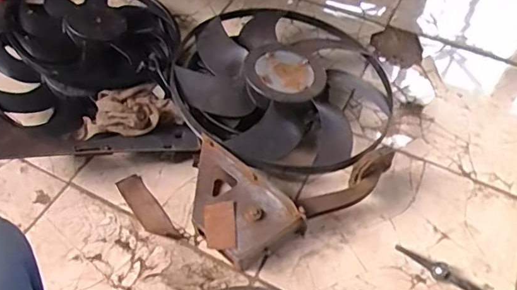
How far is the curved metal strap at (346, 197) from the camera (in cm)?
88.6
